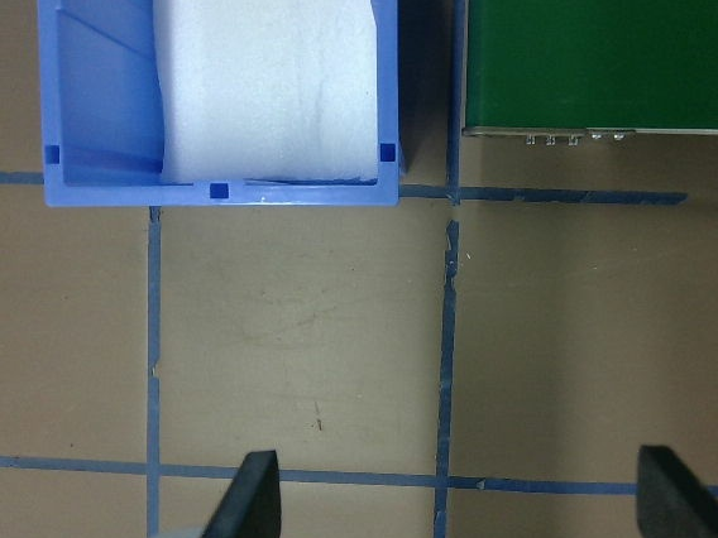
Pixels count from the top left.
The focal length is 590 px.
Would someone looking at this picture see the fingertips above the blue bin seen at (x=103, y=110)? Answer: No.
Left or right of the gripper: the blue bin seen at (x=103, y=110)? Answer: Left.
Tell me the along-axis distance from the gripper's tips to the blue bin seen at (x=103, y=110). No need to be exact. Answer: About 9 in.
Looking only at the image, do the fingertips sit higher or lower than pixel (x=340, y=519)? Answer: Higher.
